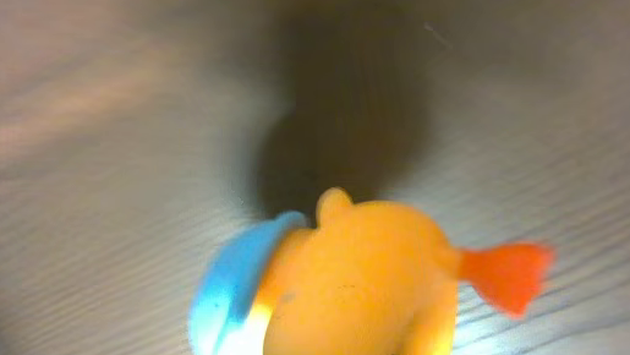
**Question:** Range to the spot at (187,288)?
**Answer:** 0.179 meters

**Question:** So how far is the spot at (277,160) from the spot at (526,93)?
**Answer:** 0.097 meters

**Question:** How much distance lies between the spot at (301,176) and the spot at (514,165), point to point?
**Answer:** 0.083 meters

